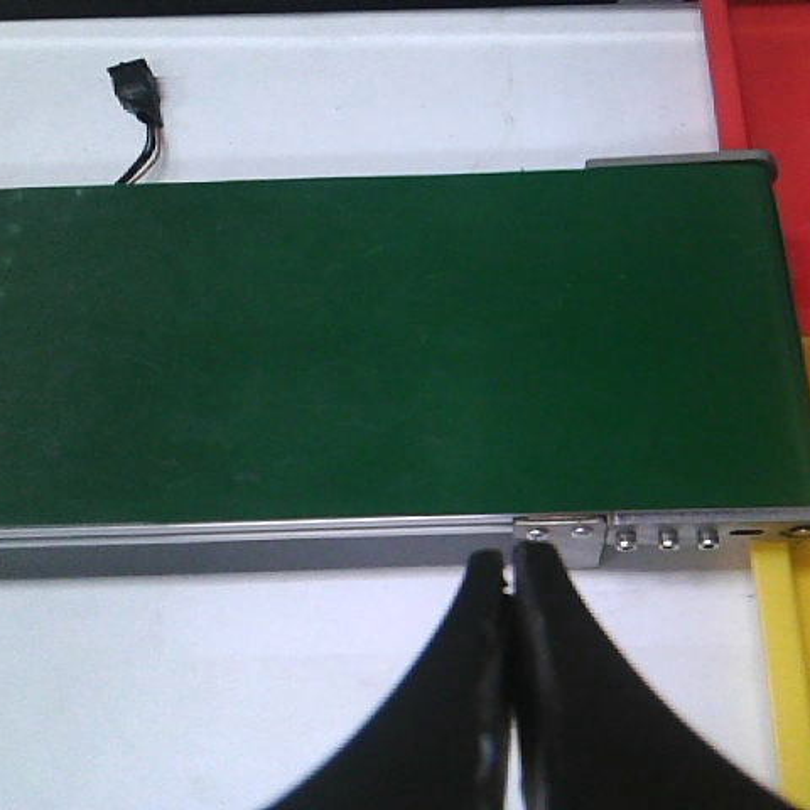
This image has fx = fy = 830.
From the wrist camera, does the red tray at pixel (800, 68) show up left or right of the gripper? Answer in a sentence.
Compared with the jaws, the red tray at pixel (800, 68) is off to the right.
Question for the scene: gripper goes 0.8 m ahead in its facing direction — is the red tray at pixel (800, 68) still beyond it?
no
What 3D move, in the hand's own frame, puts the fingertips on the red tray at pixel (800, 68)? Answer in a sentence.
In the gripper's own frame, the offset from the fingertips to the red tray at pixel (800, 68) is 0.154 m right, 0.072 m up and 0.392 m forward.
